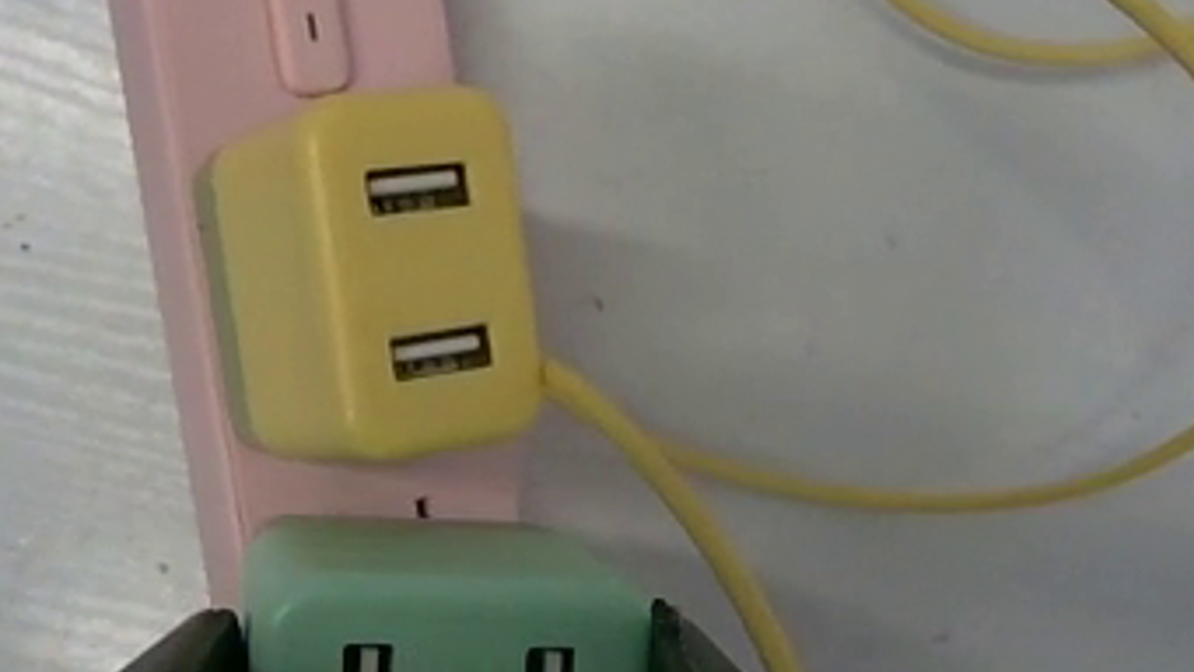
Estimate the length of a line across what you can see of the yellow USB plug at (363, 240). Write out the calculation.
Physical size ≈ 3.9 cm
Opposite edges: (345, 94), (392, 459)
Apparent size = √((392 - 345)² + (459 - 94)²) = 368 px
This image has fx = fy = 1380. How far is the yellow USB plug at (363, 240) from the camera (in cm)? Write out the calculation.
Depth = focal length × physical size / apparent size = 1380 × 3.9 / 368 = 14.6 cm
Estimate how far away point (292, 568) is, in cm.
13.4
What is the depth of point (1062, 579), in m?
0.232
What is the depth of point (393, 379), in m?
0.150
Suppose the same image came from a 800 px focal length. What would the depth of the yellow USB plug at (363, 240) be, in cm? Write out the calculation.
Depth = focal length × physical size / apparent size = 800 × 3.9 / 368 = 8.5 cm
